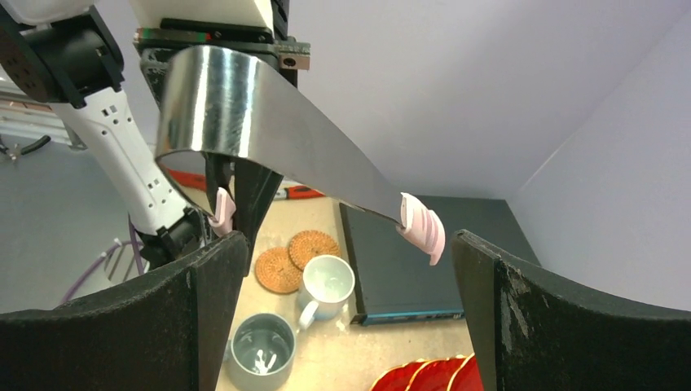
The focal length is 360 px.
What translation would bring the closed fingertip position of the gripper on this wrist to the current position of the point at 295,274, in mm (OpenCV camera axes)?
(-106, 123, 521)

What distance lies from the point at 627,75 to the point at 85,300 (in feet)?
2.949

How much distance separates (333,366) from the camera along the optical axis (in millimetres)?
585

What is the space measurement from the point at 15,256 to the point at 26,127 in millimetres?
320

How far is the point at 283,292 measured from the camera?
0.642 metres

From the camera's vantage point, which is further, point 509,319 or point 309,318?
point 309,318

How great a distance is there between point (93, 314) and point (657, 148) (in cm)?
81.9

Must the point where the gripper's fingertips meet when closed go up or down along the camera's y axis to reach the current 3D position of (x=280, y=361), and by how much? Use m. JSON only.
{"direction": "down", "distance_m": 0.228}

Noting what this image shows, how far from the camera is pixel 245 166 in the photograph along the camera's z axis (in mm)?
188

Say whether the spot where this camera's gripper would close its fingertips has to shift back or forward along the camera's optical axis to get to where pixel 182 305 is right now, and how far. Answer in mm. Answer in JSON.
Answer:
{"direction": "back", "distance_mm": 56}

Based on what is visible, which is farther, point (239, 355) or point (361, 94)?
point (361, 94)

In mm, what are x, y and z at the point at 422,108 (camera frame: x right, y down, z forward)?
(145, -191, 728)

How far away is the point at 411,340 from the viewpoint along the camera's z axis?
0.648 metres

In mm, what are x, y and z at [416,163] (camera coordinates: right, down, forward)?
(153, -90, 839)

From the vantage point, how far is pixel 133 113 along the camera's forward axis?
702 millimetres

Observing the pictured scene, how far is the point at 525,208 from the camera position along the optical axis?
901 millimetres

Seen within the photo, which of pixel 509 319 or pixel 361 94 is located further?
pixel 361 94

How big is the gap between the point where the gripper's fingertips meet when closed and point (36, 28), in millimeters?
402

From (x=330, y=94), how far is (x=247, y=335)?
45.7cm

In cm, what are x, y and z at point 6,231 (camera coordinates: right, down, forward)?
(-57.9, 5.1, 58.5)

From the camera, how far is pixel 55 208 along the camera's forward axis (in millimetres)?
632

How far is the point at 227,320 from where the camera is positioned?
12.7cm

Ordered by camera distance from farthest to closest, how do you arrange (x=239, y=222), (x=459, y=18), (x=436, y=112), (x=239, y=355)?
(x=436, y=112)
(x=459, y=18)
(x=239, y=355)
(x=239, y=222)

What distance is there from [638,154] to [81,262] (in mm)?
1006

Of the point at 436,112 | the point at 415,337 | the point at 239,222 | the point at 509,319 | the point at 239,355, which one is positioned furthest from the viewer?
the point at 436,112

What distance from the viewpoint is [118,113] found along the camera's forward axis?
16.40 inches

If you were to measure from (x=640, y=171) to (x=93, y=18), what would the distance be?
33.82 inches
